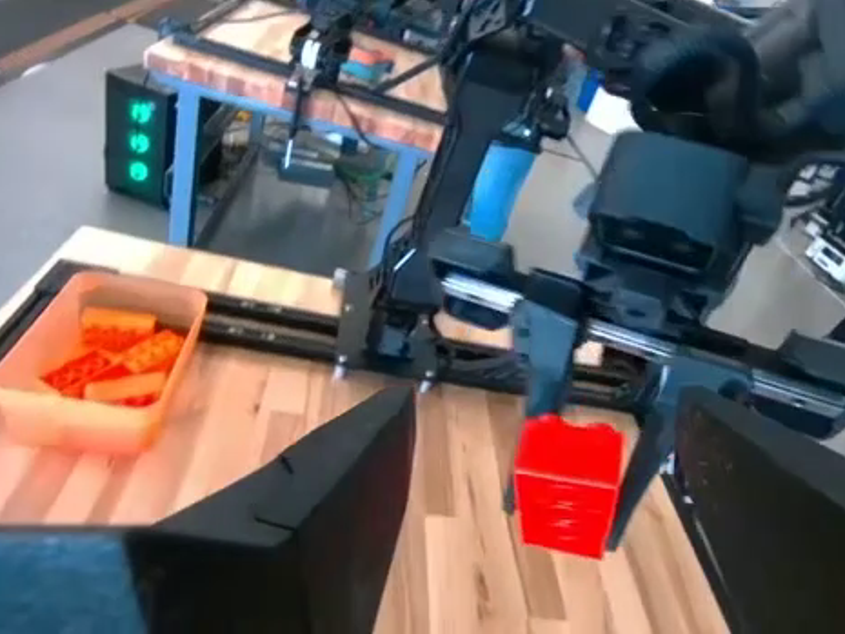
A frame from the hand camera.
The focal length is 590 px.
width of the red block at (566, 453): 3 cm
the red block at (566, 453) depth value: 18 cm
the orange bin at (86, 425) distance from the red block at (566, 453): 50 cm
camera range to the orange bin at (86, 425): 51 cm
